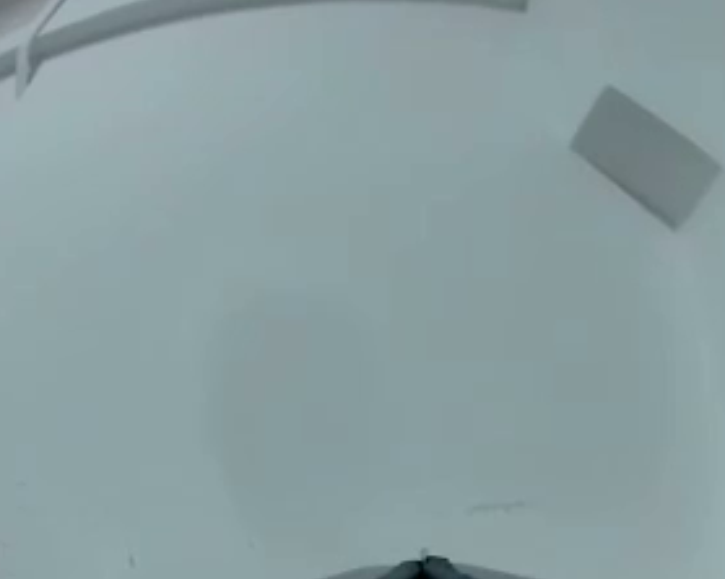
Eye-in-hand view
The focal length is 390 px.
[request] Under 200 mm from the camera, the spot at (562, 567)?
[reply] No
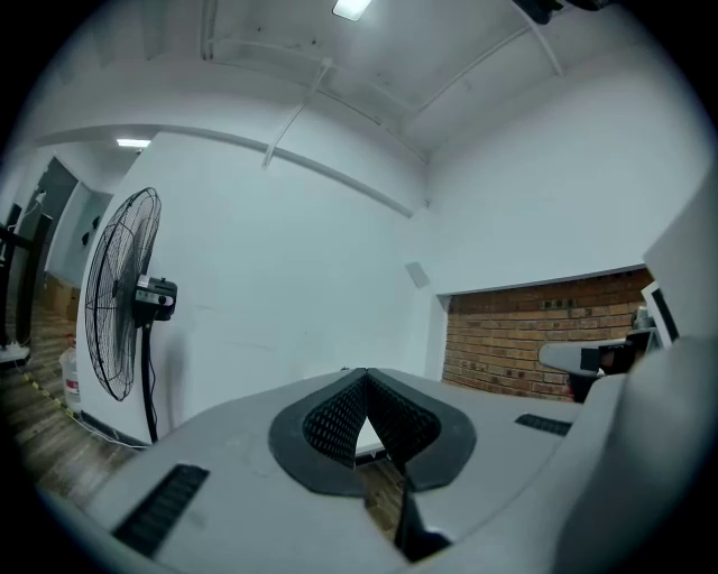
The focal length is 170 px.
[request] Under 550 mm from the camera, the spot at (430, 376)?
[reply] No
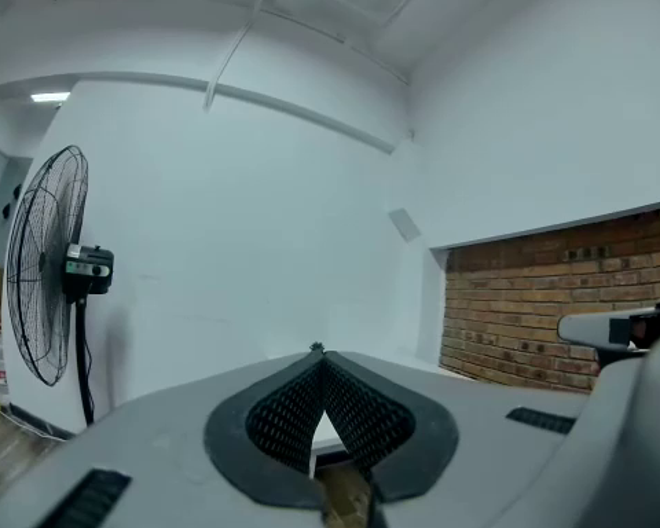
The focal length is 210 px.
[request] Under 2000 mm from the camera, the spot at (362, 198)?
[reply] Yes
